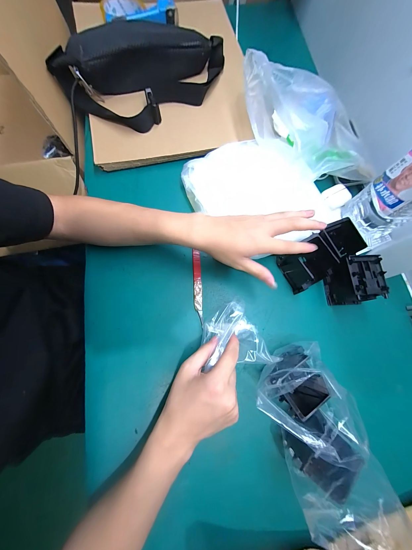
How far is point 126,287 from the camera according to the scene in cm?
35.4

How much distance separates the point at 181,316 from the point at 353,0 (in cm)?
85.9

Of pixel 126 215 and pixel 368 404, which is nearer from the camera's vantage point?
pixel 126 215

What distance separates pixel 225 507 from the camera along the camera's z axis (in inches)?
11.02

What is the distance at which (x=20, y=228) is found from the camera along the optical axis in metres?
0.261

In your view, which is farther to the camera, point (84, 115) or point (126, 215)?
point (84, 115)

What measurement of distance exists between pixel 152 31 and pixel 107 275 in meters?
0.487

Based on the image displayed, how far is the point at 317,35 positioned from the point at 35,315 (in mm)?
975

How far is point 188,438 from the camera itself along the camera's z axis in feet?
0.749

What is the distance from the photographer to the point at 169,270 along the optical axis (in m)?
0.367

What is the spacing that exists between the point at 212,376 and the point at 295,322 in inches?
7.77

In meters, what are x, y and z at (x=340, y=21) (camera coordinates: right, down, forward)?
(0.352, -0.664, 0.521)

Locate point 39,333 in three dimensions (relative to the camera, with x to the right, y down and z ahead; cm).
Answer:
(-27.7, 9.8, 33.0)

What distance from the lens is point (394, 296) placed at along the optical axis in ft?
1.209

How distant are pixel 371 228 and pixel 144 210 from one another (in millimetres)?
394

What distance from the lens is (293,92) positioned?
1.207 feet

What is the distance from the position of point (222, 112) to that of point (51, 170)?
38.5cm

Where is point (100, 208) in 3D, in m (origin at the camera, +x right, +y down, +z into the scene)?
(-0.160, -0.101, 0.300)

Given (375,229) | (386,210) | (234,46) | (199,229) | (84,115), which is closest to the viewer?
(199,229)

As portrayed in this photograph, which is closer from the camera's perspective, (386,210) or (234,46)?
(386,210)

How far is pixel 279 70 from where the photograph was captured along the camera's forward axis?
0.361m

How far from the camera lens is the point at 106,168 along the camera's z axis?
389 mm

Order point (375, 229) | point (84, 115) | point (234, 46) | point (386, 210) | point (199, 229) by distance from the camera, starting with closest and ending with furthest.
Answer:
1. point (199, 229)
2. point (386, 210)
3. point (375, 229)
4. point (84, 115)
5. point (234, 46)
